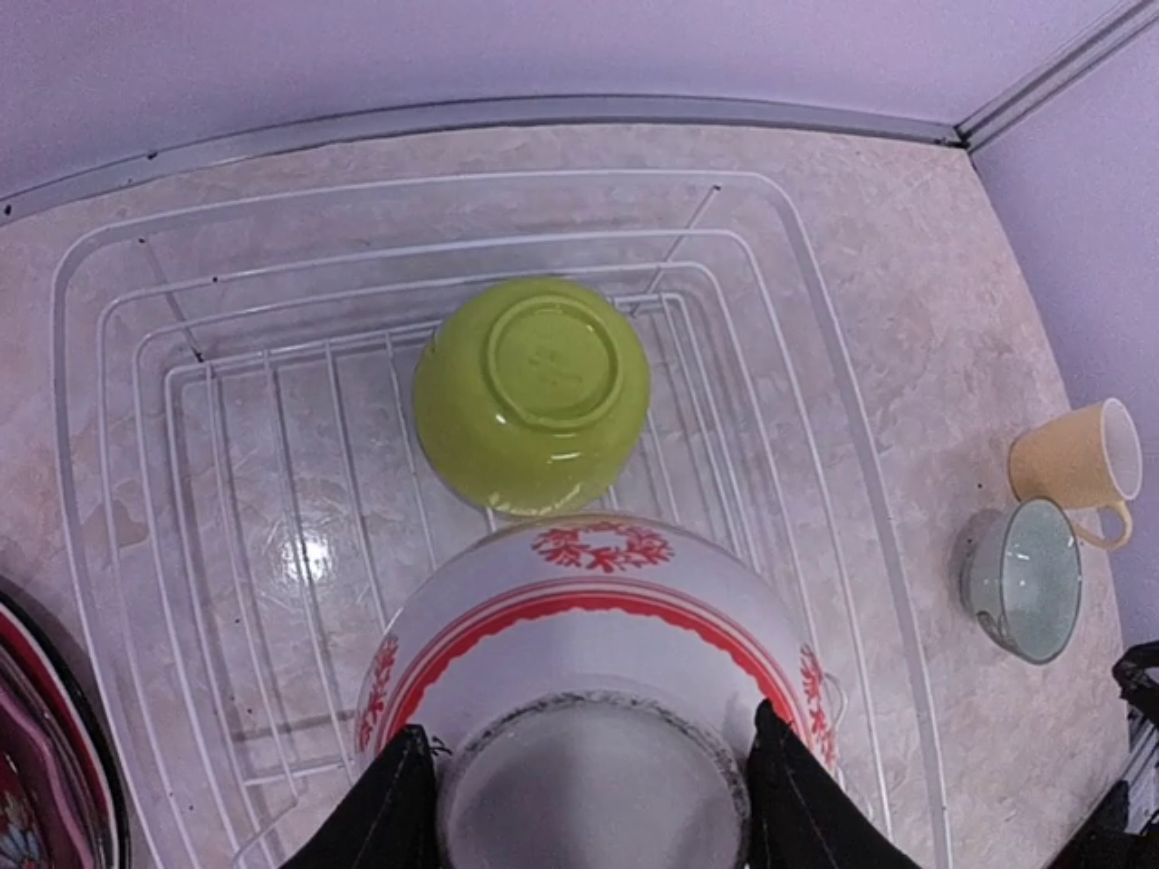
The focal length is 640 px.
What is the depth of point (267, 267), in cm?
30.2
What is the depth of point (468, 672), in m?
0.100
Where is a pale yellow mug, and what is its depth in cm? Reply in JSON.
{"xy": [1080, 460], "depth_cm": 38.2}
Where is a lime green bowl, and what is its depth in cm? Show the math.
Position in the image: (533, 375)
Endpoints: (430, 342), (631, 450)
Size in pixels = sqrt((631 - 430)^2 + (450 - 342)^2) = 228 px
Real size ≈ 9.7 cm
Distance from the camera = focal length * real size / size in pixels = 640 * 9.7 / 228 = 27.2 cm
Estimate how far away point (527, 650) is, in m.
0.100
